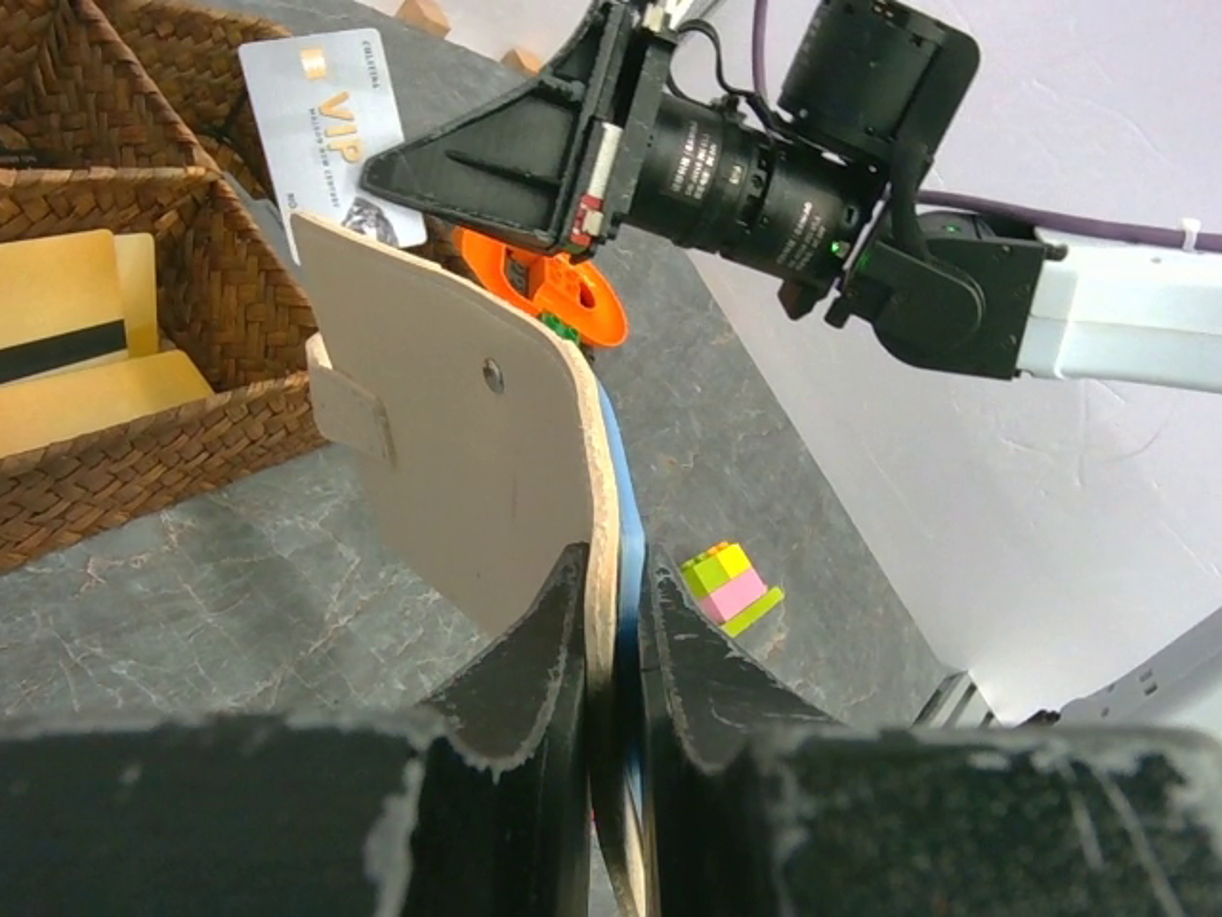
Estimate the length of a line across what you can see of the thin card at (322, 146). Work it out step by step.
Actual span ≈ 5.3 cm
Edge pixels: (268, 159), (402, 128)
Span in the image = √((402 − 268)² + (159 − 128)²) = 138 px
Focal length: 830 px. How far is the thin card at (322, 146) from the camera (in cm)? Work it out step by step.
Depth = focal length × actual span / span in the image = 830 × 5.3 / 138 = 31.9 cm
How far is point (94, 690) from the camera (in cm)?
26.7
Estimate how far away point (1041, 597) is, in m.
0.75
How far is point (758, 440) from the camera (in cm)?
74.7
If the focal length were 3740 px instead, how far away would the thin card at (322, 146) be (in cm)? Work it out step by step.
Depth = focal length × actual span / span in the image = 3740 × 5.3 / 138 = 143.6 cm
